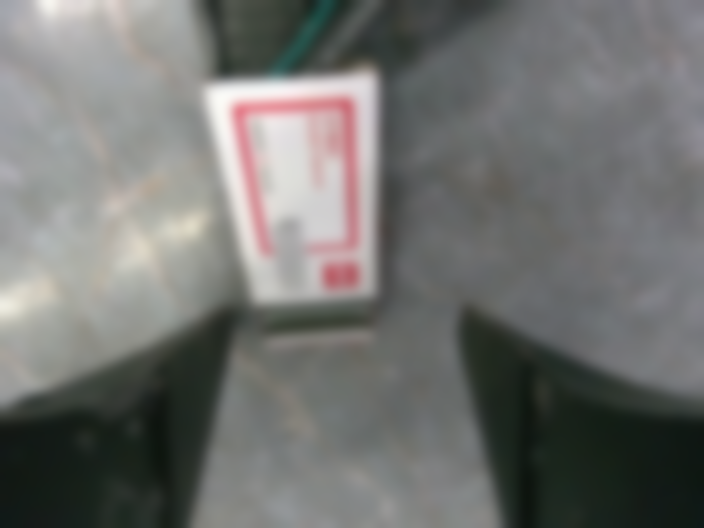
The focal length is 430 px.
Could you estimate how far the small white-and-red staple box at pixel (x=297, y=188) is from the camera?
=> approx. 10.9 centimeters
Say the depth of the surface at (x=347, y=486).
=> approx. 18.7 centimeters
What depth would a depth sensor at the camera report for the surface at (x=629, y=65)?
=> approx. 12.9 centimeters
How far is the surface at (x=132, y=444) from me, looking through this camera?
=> approx. 8.2 centimeters
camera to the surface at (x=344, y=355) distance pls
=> approx. 16.2 centimeters
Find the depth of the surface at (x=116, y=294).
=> approx. 14.8 centimeters
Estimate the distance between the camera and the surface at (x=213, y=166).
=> approx. 13.4 centimeters
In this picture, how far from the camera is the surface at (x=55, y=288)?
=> approx. 14.6 centimeters
